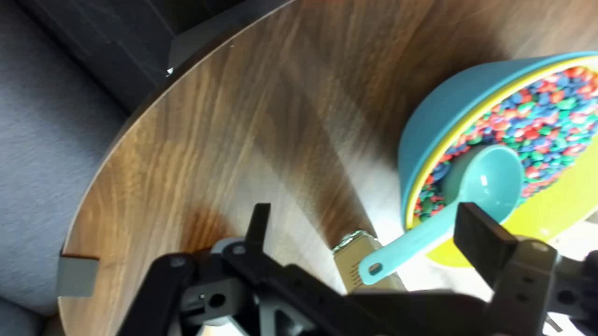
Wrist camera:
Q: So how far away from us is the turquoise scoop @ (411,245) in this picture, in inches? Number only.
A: 8.9
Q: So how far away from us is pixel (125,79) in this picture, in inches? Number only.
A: 47.7
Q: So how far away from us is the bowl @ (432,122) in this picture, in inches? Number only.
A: 8.4
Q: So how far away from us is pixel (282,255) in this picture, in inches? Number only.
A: 13.3
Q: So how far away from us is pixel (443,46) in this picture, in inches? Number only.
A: 9.3
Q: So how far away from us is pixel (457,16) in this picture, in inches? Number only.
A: 8.8
